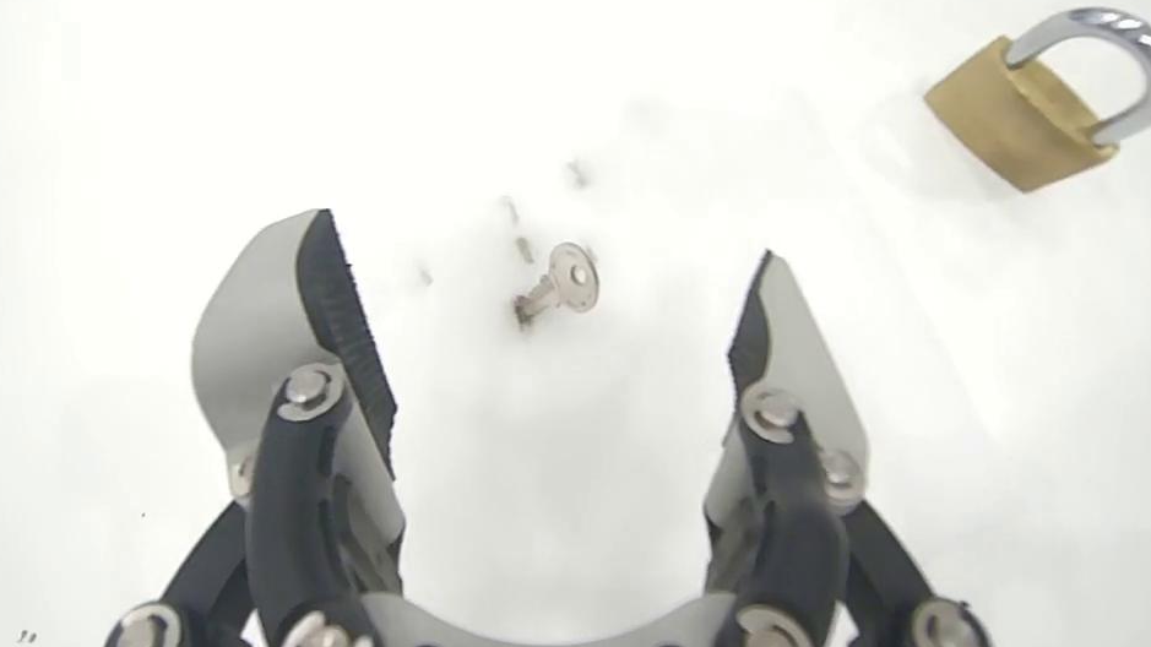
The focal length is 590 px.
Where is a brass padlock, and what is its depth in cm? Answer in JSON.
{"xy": [1016, 115], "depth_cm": 16.3}
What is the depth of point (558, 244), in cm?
18.5
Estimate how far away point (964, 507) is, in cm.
16.9
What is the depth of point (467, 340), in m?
0.183
